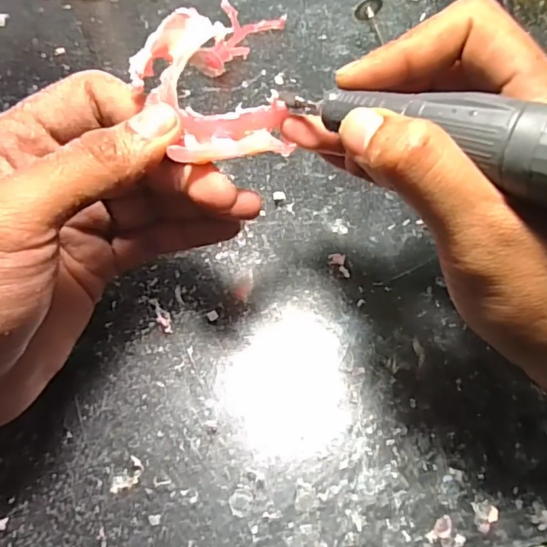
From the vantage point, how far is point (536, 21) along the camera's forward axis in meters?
0.361

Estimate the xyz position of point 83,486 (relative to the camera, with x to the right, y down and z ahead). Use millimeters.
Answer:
(-72, 82, 222)

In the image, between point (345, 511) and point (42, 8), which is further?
point (42, 8)

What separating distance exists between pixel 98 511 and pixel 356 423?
106 mm

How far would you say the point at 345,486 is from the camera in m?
0.217

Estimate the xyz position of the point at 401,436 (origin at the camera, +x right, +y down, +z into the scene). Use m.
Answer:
(0.056, 0.069, 0.223)

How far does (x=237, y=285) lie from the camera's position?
0.862 feet

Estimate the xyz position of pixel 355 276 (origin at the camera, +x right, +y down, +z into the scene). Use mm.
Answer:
(43, 1, 261)

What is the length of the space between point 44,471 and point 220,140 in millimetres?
148

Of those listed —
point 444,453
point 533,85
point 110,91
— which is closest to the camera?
point 533,85

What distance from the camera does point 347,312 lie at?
0.832 feet

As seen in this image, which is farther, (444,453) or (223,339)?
(223,339)

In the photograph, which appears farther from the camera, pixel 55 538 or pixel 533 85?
pixel 55 538

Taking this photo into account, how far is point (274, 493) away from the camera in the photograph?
0.217 metres

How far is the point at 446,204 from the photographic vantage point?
140 mm

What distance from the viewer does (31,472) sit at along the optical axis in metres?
0.227

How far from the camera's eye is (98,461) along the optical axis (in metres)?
0.227

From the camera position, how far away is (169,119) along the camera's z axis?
0.190 meters

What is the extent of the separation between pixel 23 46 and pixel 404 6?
0.260 m

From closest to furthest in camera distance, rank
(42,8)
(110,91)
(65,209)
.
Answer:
(65,209) < (110,91) < (42,8)

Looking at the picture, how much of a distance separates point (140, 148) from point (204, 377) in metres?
0.106

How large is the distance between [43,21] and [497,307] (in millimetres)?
353

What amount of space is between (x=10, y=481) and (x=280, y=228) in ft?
0.518
